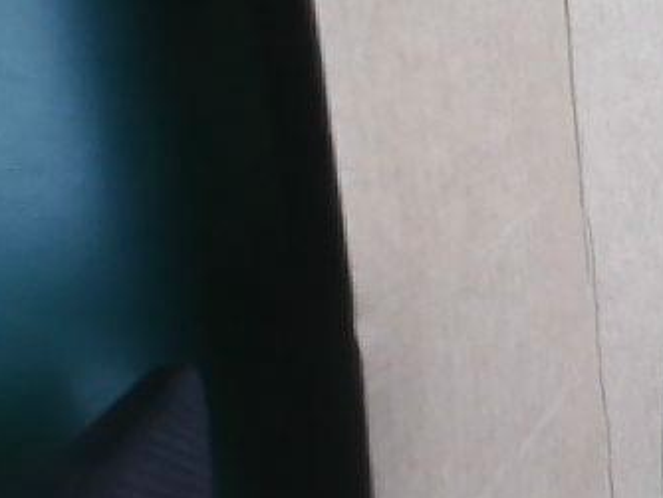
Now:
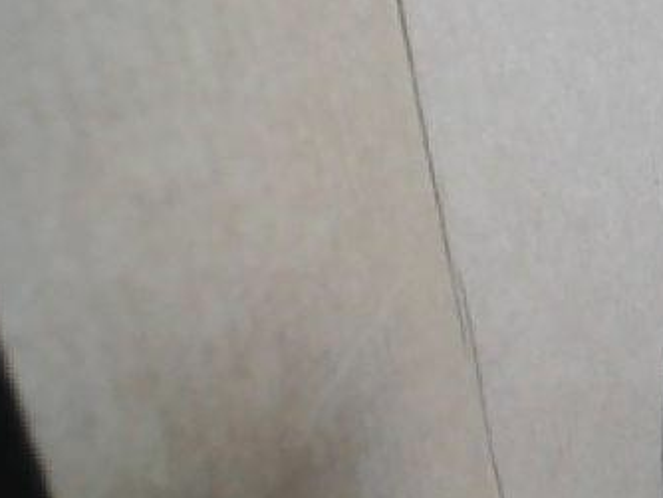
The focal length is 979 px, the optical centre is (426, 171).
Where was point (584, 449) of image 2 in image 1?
out of view
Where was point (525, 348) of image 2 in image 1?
[634, 293]
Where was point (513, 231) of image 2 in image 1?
[633, 192]
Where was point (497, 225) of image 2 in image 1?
[621, 184]
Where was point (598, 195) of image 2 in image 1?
out of view
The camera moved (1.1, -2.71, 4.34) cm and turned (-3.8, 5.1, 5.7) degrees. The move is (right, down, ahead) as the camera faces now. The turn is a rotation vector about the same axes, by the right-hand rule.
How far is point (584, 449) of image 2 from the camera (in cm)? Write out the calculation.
Same point in image 1: out of view, so can't triangulate
Estimated depth ~ 22.9 cm
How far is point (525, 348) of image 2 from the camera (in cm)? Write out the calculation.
Same point in image 1: (634, 293)
Lens distortion: small
Corrected for the turn = (634, 293) rotated by (3.8, -5.1, -5.7) degrees = (551, 210)
Shift in y = 210 - 348 = -138 px
Pixels from centre = 210 - 171 = 39 px
Depth = (focal length * move down - pixels from centre * move ahead) / shift = (979 * (-2.71) - 39 * 4.34) / (-138) = (-2653.09 - 169.26) / (-138) = -2822.35 / (-138) = 20.5 cm
